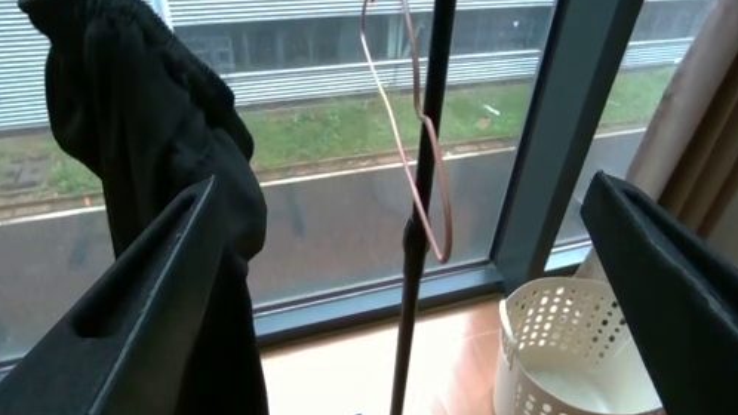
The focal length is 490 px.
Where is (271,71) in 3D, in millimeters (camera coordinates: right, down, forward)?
(-199, -279, 997)

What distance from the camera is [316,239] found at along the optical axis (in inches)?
51.83

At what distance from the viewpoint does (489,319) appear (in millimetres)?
1500

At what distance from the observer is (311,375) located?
1318 millimetres

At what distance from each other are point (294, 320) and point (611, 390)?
859mm

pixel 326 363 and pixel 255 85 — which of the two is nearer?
pixel 255 85

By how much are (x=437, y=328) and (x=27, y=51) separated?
1207 mm

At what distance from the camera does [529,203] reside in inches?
53.09

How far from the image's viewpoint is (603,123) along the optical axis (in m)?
1.26

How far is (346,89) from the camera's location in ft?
3.51

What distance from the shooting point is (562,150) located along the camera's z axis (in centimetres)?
118.1

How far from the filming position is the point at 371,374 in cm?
133.3

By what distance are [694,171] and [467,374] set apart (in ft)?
2.53

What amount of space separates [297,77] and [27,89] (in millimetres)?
506

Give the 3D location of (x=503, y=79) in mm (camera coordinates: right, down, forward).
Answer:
(332, -317, 1191)

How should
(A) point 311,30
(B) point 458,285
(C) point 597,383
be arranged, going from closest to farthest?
(A) point 311,30, (C) point 597,383, (B) point 458,285

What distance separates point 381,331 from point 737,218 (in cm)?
100.0

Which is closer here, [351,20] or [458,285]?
[351,20]

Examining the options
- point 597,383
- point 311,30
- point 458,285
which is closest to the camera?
point 311,30

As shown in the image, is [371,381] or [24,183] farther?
[371,381]

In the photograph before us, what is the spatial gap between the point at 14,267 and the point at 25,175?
270 millimetres

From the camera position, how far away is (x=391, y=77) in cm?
108.9

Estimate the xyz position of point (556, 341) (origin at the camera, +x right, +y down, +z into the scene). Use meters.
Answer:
(0.494, 0.353, 1.259)
